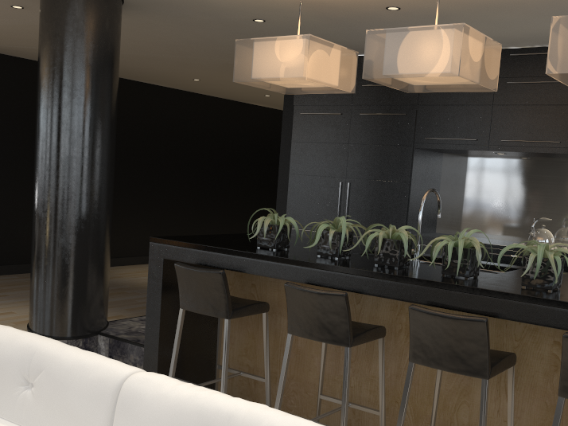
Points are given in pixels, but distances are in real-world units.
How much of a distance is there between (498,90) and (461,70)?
2.92m

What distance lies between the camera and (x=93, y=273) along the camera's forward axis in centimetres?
518

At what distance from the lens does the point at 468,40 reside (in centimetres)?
352

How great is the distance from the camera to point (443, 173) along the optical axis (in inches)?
285

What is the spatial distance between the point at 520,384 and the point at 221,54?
512cm

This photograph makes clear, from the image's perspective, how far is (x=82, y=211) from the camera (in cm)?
505

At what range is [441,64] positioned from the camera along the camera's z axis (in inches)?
139

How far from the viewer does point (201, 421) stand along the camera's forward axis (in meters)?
2.11

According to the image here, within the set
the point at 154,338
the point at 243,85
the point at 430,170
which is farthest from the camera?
the point at 243,85

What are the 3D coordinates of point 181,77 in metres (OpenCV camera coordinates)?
(-1.40, -1.84, 9.70)

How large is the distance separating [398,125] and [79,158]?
10.3ft

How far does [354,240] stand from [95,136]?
297 centimetres

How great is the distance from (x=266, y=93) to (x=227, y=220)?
8.41ft

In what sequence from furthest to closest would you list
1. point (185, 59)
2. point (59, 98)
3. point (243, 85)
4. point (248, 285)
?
point (243, 85), point (185, 59), point (59, 98), point (248, 285)

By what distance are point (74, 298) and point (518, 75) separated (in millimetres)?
4093

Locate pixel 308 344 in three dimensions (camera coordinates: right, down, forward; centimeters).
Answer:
(15, 82, 433)

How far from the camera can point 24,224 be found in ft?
29.7

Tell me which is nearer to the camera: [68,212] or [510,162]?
[68,212]

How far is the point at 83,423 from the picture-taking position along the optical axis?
2379 millimetres

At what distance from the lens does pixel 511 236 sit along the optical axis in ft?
22.3

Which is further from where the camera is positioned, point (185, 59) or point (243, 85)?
point (243, 85)

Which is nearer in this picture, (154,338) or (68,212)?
(154,338)

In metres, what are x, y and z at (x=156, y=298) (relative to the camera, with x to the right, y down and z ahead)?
(-0.79, 0.52, 4.29)
